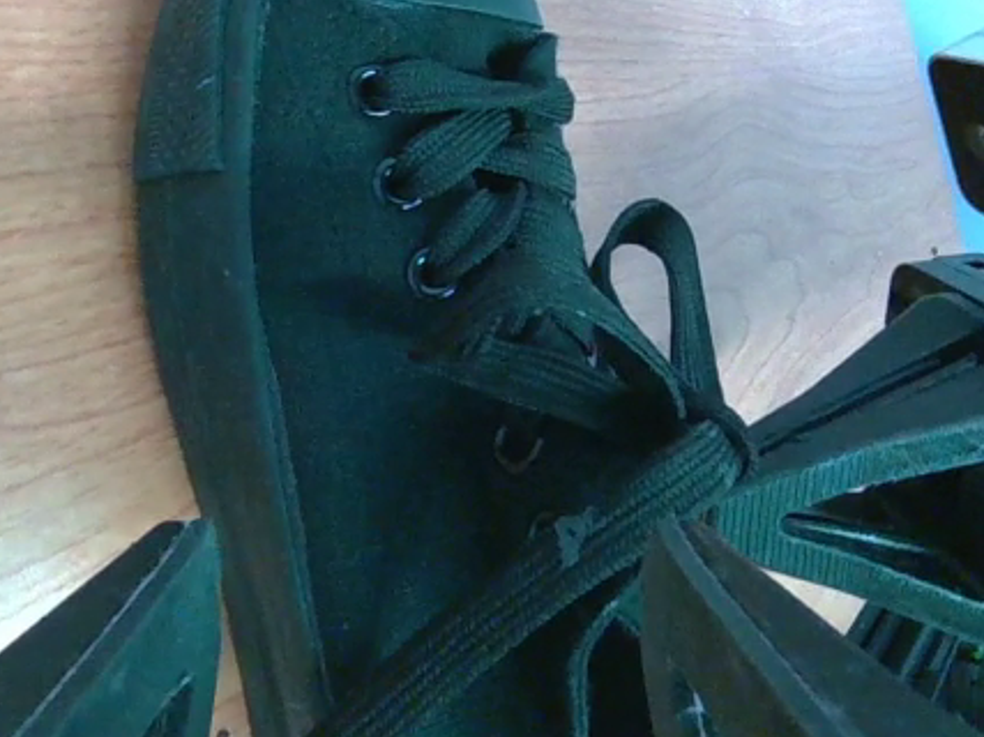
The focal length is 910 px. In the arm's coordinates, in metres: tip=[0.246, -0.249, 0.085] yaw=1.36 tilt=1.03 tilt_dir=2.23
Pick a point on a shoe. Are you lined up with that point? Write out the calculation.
Shoe: at (438, 443)
Spot straight below the gripper: (89, 554)
Gap right in the picture ≈ 0.041 m
Gap up in the picture ≈ 0.018 m
Picture right, in the arm's axes = (cos(yaw), sin(yaw)) = (cos(1.36), sin(1.36)) = (0.209, 0.978)
Picture up, in the arm's axes = (-sin(yaw), cos(yaw)) = (-0.978, 0.209)
Move = gap right * picture right + gap up * picture up = 0.041 * (0.209, 0.978) + 0.018 * (-0.978, 0.209) = (-0.009, 0.044) m
New position = tip + move = (0.246, -0.249) + (-0.009, 0.044) = (0.237, -0.205) m
Distance to move = sqrt((-0.009)^2 + 0.044^2) = 0.045 m
Lined up (within 0.02 m)? 0.045 >= 0.02, so no
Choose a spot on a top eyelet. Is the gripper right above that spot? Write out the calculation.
Top eyelet: at (367, 81)
Spot straight below the gripper: (89, 554)
Gap right in the picture ≈ 0.021 m
Gap up in the picture ≈ 0.078 m
Picture right, in the arm's axes = (cos(yaw), sin(yaw)) = (cos(1.36), sin(1.36)) = (0.209, 0.978)
Picture up, in the arm's axes = (-sin(yaw), cos(yaw)) = (-0.978, 0.209)
Move = gap right * picture right + gap up * picture up = 0.021 * (0.209, 0.978) + 0.078 * (-0.978, 0.209) = (-0.072, 0.037) m
New position = tip + move = (0.246, -0.249) + (-0.072, 0.037) = (0.174, -0.212) m
Distance to move = sqrt((-0.072)^2 + 0.037^2) = 0.081 m
Lined up (within 0.02 m)? 0.081 >= 0.02, so no
